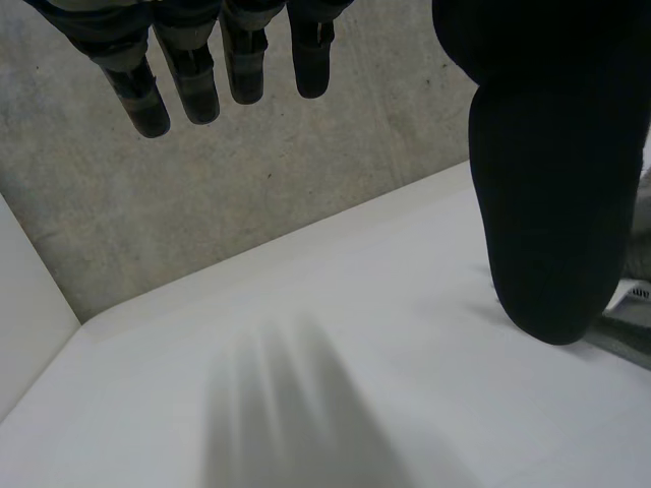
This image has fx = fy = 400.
From the camera, how far is the spot at pixel (22, 262)?

Looks like 53.5 centimeters.

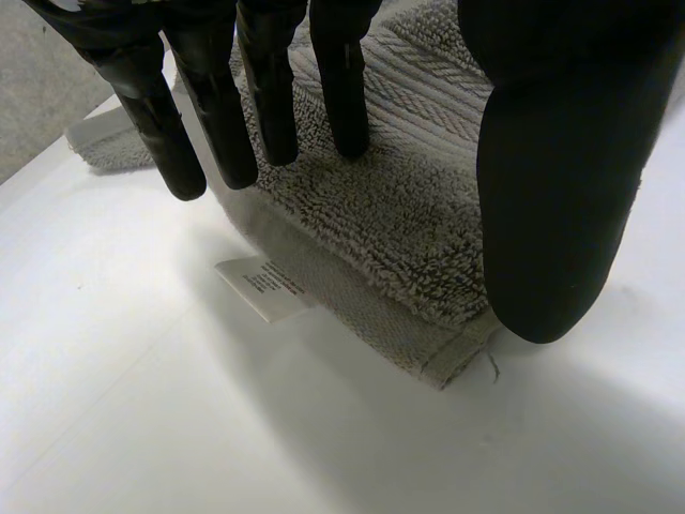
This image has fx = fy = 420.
From the camera, how far is the spot at pixel (19, 181)?

Looks like 52.0 centimeters.

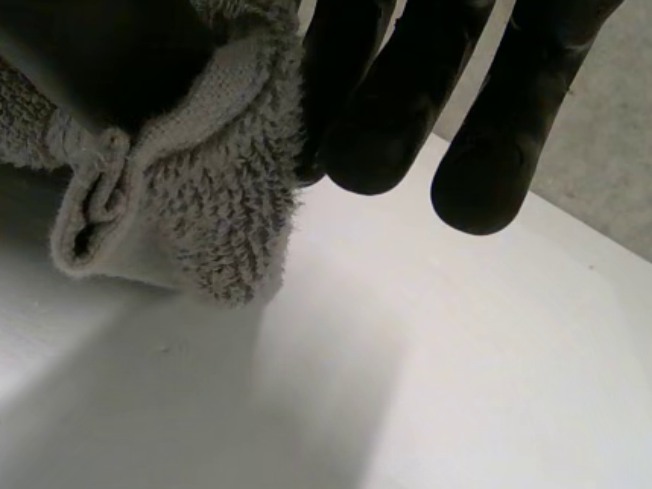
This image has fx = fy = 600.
From the camera, how far is the spot at pixel (620, 173)?

Looks like 66.2 centimeters.

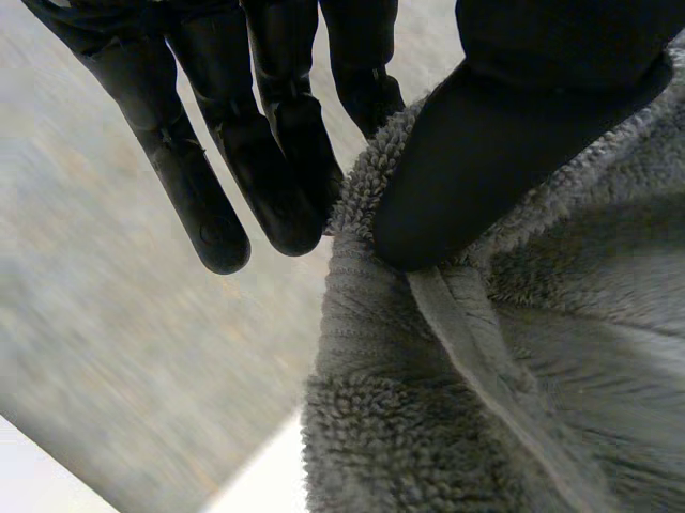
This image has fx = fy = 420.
From the camera, how far is the spot at pixel (60, 442)?

Looks like 52.7 centimeters.

